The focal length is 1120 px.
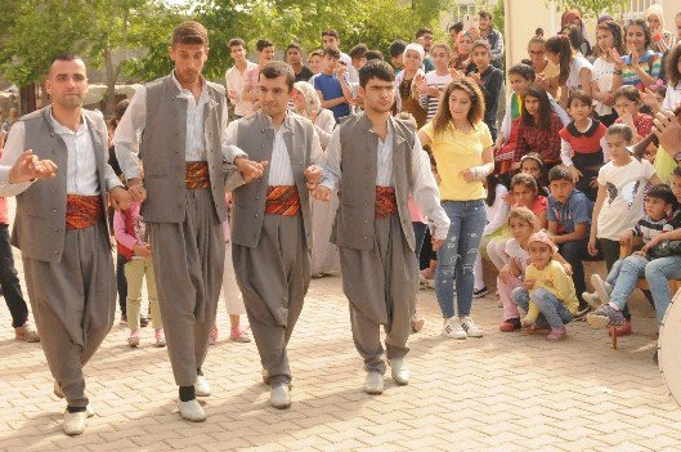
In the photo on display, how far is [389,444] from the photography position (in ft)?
21.0

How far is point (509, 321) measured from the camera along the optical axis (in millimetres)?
9374

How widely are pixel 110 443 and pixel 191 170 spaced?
175cm

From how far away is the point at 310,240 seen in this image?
24.6 ft

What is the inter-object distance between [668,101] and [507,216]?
175cm

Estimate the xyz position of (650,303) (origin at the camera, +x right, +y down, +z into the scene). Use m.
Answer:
(2.51, 0.62, 9.06)

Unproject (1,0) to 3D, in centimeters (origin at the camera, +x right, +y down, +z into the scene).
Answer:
(-1323, -881, 4396)

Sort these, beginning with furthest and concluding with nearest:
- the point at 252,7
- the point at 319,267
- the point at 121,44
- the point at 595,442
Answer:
the point at 121,44 > the point at 252,7 > the point at 319,267 > the point at 595,442

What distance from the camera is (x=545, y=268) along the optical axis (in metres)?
9.18

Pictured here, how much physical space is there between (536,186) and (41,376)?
442cm

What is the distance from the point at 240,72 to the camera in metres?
14.5

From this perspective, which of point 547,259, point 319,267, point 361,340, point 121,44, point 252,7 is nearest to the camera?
point 361,340

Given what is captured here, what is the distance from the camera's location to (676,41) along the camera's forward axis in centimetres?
1197

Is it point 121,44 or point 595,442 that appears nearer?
point 595,442

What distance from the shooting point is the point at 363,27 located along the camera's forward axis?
105ft

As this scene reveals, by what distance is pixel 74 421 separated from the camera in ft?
22.5

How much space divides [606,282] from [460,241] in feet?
4.05

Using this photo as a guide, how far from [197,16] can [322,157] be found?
24.7 m

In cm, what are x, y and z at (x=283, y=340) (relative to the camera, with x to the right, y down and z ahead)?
(-37, 74, 734)

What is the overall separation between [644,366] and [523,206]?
215cm

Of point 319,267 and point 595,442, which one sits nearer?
point 595,442

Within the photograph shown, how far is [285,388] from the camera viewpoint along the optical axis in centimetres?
729

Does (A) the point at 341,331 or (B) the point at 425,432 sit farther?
(A) the point at 341,331
